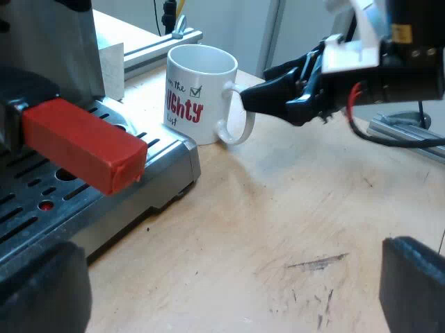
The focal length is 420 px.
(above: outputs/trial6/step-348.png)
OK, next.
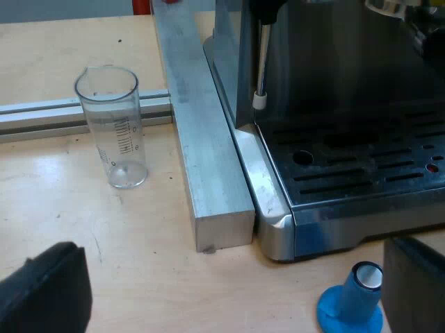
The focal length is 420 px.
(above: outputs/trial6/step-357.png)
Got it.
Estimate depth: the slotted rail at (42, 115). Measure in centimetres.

45.9 cm

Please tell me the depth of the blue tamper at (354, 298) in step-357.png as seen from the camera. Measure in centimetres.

29.7 cm

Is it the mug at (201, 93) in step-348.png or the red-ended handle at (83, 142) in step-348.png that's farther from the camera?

the mug

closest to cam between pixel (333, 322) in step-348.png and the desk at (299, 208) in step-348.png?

pixel (333, 322) in step-348.png

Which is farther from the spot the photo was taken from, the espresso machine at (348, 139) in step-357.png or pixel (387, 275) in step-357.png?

the espresso machine at (348, 139) in step-357.png

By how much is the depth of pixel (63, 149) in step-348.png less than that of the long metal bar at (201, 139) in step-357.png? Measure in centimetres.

25.2 cm

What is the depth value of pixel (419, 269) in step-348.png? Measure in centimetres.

9.7 cm

